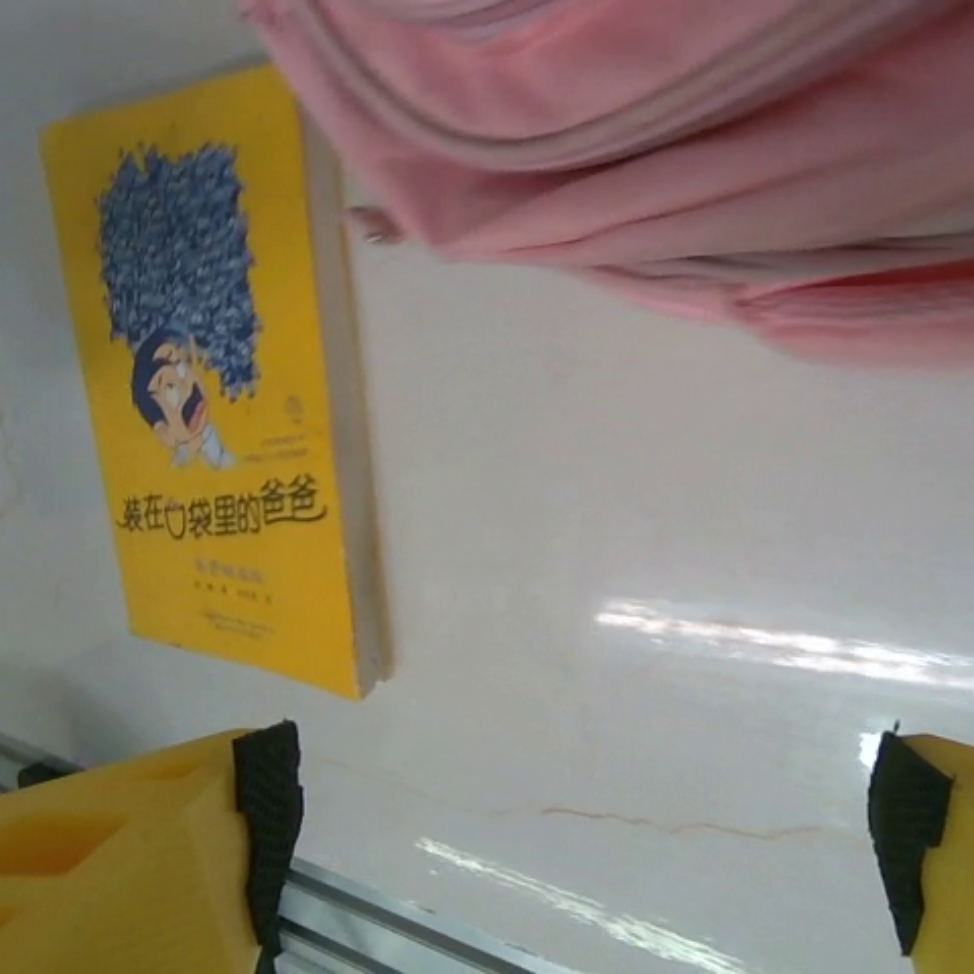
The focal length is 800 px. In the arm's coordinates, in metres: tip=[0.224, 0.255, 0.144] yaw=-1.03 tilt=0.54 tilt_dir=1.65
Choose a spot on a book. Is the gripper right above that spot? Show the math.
Book: at (214, 388)
Spot straight below the gripper: (820, 518)
Gap right in the picture ≈ -0.211 m
Gap up in the picture ≈ 0.024 m
Picture right, in the arm's axes = (cos(yaw), sin(yaw)) = (cos(-1.03), sin(-1.03)) = (0.515, -0.857)
Picture up, in the arm's axes = (-sin(yaw), cos(yaw)) = (0.857, 0.515)
Move = gap right × picture right + gap up × picture up = -0.211 × (0.515, -0.857) + 0.024 × (0.857, 0.515) = (-0.088, 0.193) m
Goal = tip + move = (0.224, 0.255) + (-0.088, 0.193) = (0.136, 0.448) m
Length of the move = √((-0.088)² + 0.193²) = 0.212 m
Lined up (within 0.02 m)? 0.212 ≥ 0.02, so no
